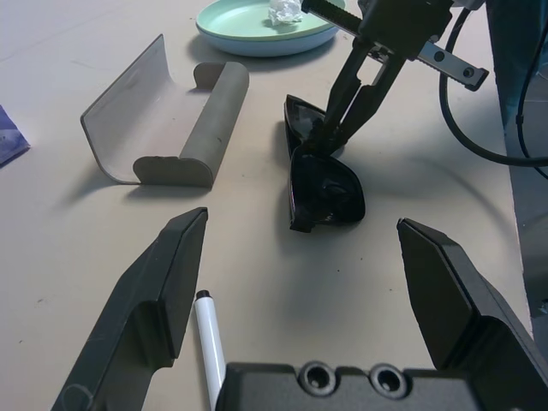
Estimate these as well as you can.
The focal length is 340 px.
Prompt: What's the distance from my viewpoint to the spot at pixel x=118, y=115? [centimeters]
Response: I'd estimate 26.4 centimeters.

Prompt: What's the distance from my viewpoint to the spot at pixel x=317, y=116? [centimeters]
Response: I'd estimate 28.2 centimeters.

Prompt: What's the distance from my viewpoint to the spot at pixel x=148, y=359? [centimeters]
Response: I'd estimate 8.3 centimeters.

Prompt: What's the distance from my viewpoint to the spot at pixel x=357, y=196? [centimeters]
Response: I'd estimate 22.8 centimeters.

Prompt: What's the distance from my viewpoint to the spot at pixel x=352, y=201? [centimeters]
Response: I'd estimate 22.4 centimeters.

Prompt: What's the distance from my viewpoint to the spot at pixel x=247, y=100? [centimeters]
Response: I'd estimate 33.9 centimeters.

